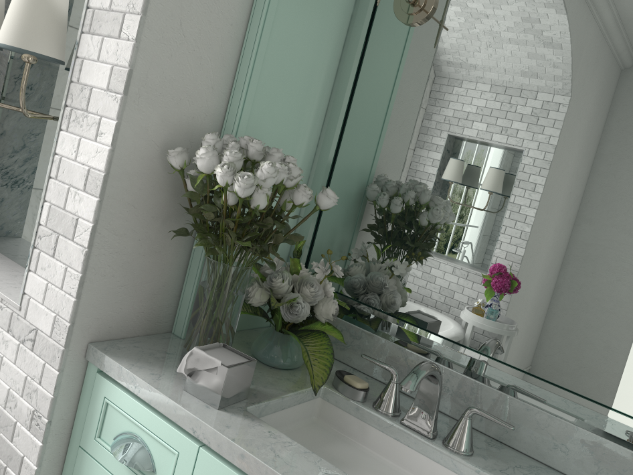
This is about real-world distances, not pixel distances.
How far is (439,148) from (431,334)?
570 mm

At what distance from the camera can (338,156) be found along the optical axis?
2036mm

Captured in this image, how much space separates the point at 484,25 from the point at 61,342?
4.91ft

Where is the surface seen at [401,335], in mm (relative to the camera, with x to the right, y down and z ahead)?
(264, 306, 1869)

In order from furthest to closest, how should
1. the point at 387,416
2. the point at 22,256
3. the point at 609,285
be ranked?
1. the point at 22,256
2. the point at 387,416
3. the point at 609,285

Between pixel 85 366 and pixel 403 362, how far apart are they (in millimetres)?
926

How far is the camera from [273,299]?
1.66 meters

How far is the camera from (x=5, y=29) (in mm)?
1558

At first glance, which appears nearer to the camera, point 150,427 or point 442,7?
point 150,427

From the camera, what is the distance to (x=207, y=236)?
5.00 ft

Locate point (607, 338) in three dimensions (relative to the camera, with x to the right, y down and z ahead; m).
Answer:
(0.75, 0.26, 1.56)

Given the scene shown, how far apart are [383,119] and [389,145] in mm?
91

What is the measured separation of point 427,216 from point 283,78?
623mm

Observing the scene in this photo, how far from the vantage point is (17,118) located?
2063mm

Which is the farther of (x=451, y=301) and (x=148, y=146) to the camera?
(x=451, y=301)

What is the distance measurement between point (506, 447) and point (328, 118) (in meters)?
1.17

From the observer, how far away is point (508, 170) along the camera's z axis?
1.71m

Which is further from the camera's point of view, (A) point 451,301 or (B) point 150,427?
(A) point 451,301

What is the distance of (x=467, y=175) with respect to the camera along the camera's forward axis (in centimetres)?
178

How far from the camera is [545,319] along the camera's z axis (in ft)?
5.39

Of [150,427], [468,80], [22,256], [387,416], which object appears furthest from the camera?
[22,256]

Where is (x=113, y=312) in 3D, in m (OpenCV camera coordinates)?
(-0.56, 0.21, 1.64)

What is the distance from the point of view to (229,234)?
4.99 feet
